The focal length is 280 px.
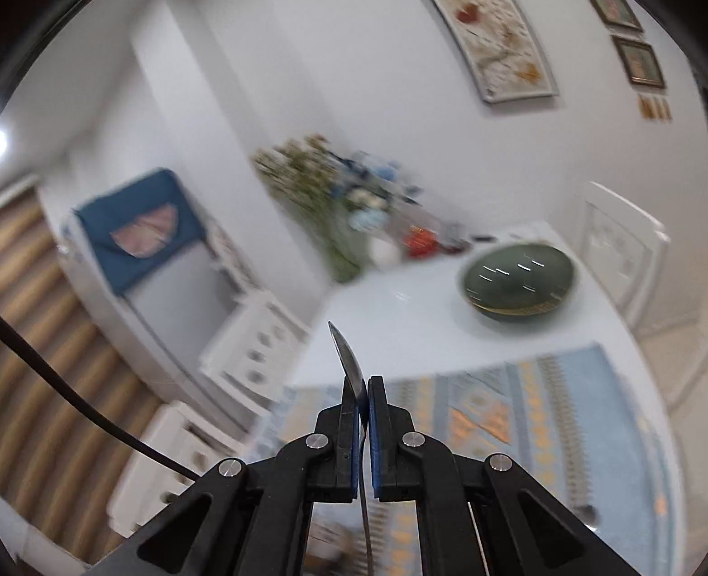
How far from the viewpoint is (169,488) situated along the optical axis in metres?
0.372

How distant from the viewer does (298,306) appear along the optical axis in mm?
984

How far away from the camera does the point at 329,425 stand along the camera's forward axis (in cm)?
8.6

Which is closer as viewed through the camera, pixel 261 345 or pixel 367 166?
pixel 261 345

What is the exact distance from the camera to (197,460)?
46.3 cm

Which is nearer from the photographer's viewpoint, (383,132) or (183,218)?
(383,132)

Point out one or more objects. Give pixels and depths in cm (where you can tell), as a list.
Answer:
- thin silver utensil [346,355]
- runner [536,423]: 30.2 cm
- black cable [83,401]
- dark green bowl [520,281]: 54.6 cm

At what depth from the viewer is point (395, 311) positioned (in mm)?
710

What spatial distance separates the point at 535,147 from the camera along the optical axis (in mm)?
647

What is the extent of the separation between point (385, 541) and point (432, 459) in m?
0.333

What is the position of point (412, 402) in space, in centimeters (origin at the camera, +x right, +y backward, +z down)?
(10.2, -44.8, 19.7)

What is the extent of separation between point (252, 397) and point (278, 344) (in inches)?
7.55

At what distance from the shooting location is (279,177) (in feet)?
2.548

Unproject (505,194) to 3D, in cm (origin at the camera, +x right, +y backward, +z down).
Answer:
(48.0, -76.3, -30.8)

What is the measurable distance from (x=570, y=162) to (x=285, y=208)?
0.936 meters

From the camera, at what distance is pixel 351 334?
0.702m

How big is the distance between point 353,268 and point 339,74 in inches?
26.17
